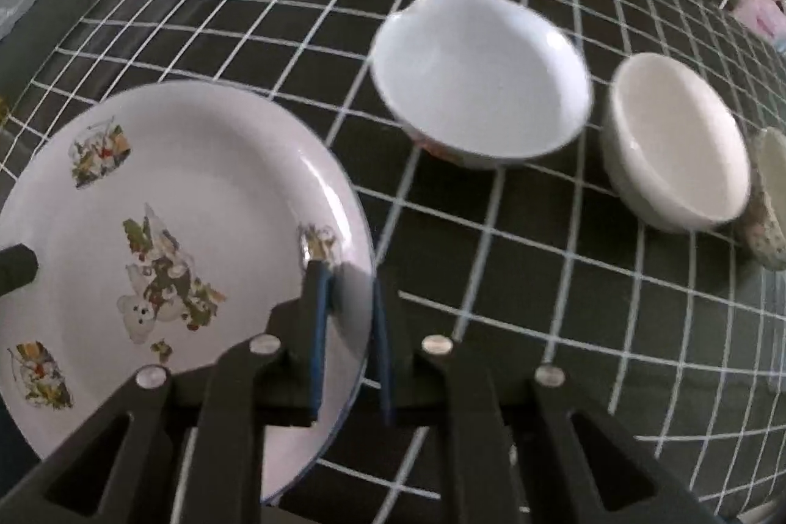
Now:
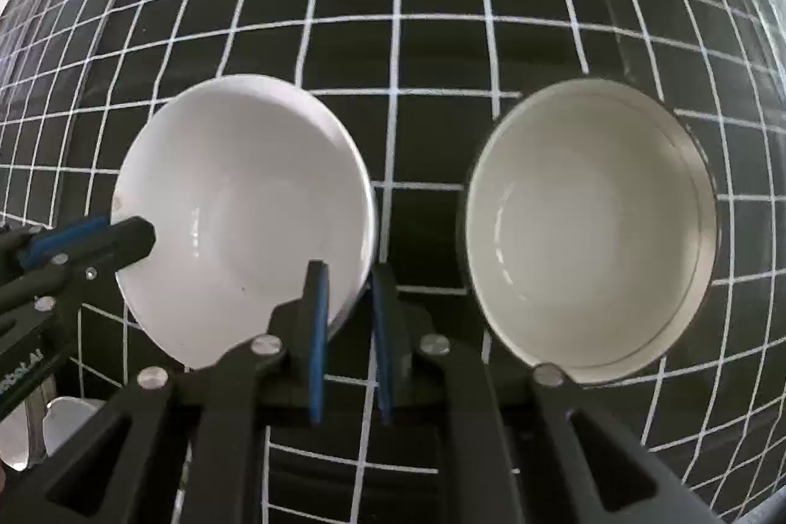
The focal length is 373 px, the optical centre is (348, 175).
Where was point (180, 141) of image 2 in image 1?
[648, 87]
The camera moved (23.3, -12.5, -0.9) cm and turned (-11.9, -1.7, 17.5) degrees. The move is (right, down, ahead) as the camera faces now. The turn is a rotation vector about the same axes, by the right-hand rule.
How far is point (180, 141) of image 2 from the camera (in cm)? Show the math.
Same point in image 1: (648, 87)
Lens distortion: too large to triangulate
Estimated depth: about 15.3 cm
